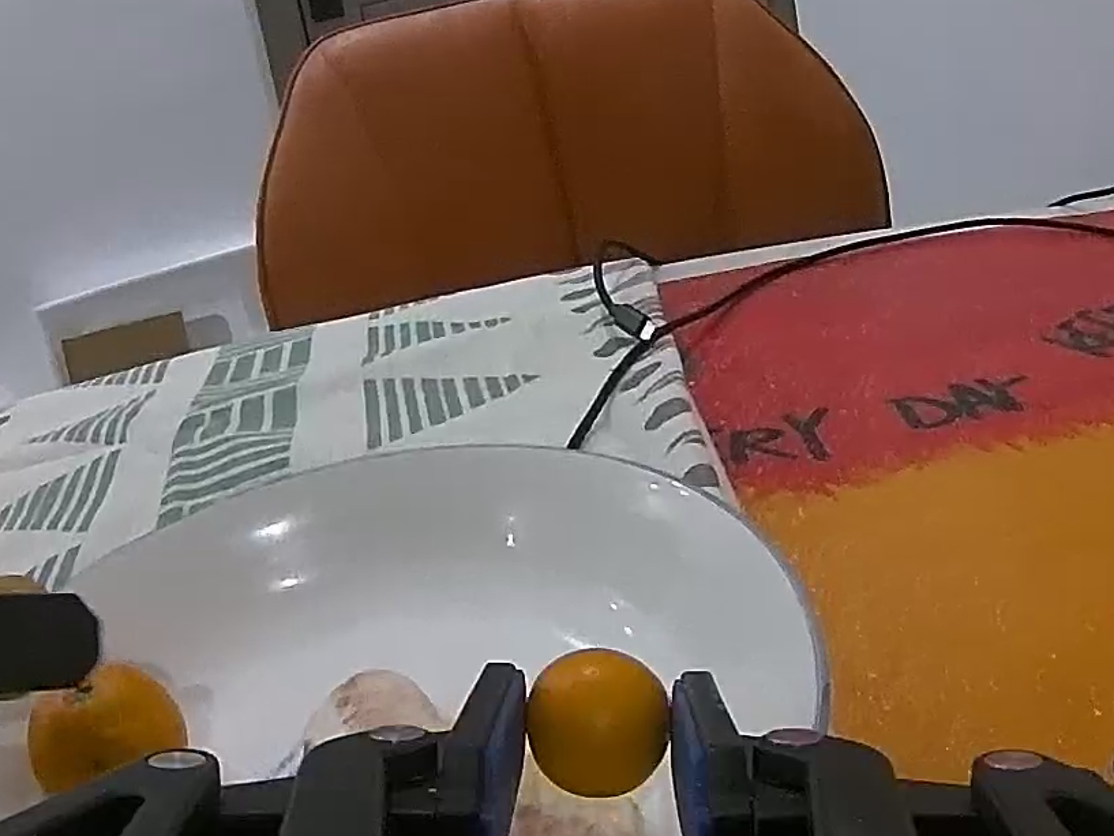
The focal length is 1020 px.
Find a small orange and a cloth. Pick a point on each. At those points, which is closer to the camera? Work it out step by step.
Small orange: pixel (593, 718), depth: about 12.7 cm
Cloth: pixel (41, 484), depth: about 40.5 cm
Depths: 12.7 < 40.5
Closer: small orange
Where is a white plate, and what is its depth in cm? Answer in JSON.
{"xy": [427, 565], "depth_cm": 26.8}
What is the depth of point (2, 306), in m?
1.631
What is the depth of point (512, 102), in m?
0.771
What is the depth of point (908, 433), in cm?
33.8
